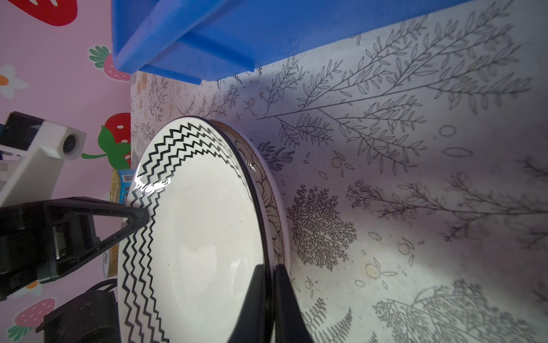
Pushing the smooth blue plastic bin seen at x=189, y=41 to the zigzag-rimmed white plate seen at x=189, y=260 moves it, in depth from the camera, farther
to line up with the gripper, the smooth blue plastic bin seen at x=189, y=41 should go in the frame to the right.
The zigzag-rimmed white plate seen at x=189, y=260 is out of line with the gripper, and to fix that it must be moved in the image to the right.
